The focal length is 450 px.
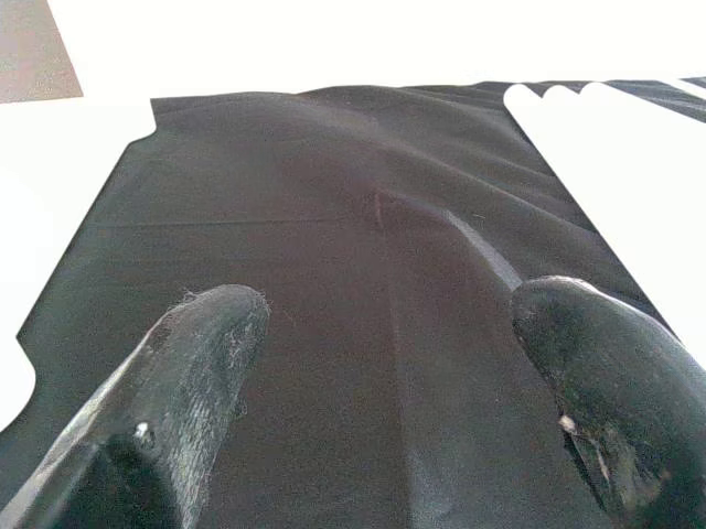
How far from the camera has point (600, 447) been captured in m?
0.071

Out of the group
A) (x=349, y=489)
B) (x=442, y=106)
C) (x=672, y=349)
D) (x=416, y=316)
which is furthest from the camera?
(x=442, y=106)

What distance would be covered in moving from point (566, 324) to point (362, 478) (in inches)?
5.58

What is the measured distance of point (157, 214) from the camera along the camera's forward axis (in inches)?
14.30

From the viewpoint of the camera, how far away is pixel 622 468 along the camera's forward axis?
0.217 ft

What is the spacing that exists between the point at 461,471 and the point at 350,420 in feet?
0.179

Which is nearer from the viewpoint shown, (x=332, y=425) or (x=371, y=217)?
(x=332, y=425)

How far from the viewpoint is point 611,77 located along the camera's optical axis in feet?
1.842

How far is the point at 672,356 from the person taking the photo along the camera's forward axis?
0.065 metres

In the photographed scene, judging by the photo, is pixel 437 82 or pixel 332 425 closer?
pixel 332 425

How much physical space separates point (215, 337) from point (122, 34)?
63.2cm

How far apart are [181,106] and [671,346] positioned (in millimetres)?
594

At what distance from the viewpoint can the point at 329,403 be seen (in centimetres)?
21.9

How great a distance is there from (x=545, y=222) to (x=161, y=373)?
33.1 centimetres

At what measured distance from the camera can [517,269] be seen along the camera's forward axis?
303 millimetres

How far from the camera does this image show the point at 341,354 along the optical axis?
0.244 metres

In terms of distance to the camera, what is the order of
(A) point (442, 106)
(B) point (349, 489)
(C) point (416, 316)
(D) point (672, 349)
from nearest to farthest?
1. (D) point (672, 349)
2. (B) point (349, 489)
3. (C) point (416, 316)
4. (A) point (442, 106)

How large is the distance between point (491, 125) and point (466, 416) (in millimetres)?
372

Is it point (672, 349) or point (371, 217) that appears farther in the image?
point (371, 217)

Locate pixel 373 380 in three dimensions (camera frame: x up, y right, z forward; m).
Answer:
(-0.063, 0.011, 0.231)

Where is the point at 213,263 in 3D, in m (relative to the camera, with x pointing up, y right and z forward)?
(-0.003, -0.096, 0.310)

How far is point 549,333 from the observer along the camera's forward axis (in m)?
0.087

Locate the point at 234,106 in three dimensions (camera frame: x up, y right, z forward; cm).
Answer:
(18.4, -14.2, 53.4)
